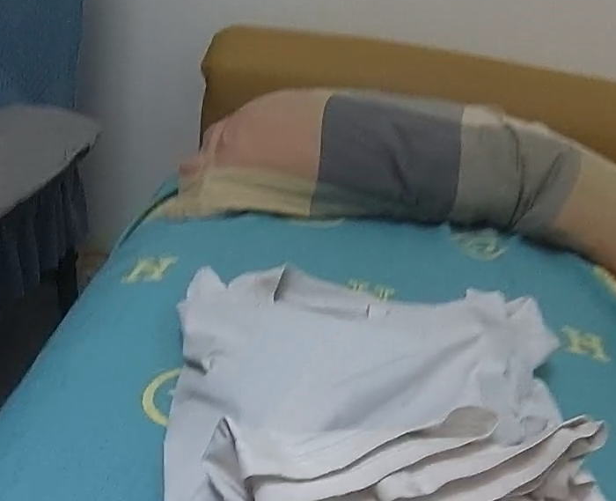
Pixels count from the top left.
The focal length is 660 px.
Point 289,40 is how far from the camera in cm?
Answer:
102.8 cm
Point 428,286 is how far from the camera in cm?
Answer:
60.5 cm
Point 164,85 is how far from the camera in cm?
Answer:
117.8 cm
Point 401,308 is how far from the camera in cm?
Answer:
49.8 cm
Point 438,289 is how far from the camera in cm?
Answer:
60.7 cm
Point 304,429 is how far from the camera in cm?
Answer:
33.5 cm
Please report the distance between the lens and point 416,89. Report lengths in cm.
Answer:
99.0 cm
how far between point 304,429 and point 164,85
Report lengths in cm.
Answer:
97.2 cm
